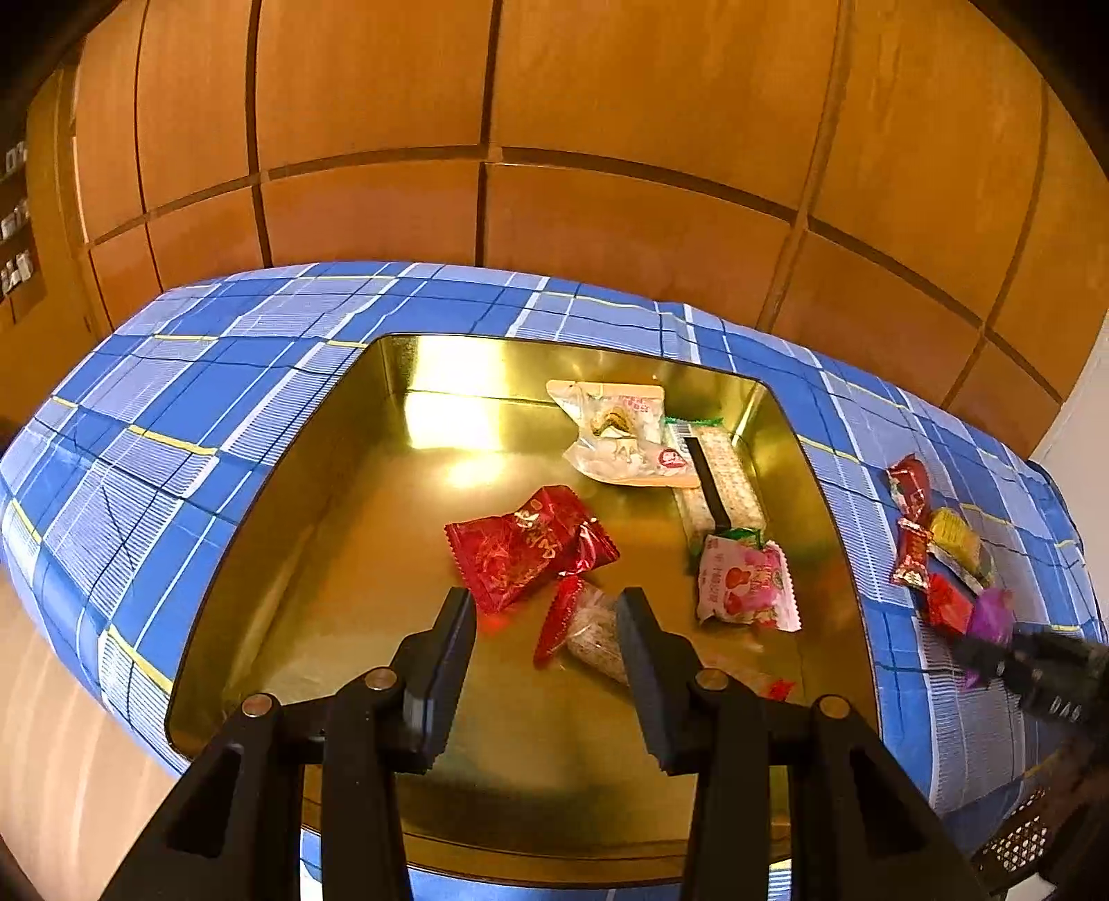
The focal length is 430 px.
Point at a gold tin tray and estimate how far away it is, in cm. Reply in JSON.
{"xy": [545, 789], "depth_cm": 14.1}
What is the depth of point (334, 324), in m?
0.37
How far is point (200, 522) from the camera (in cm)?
20.8
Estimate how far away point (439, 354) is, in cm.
27.9
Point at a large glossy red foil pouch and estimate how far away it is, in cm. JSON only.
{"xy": [552, 536], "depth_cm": 19.9}
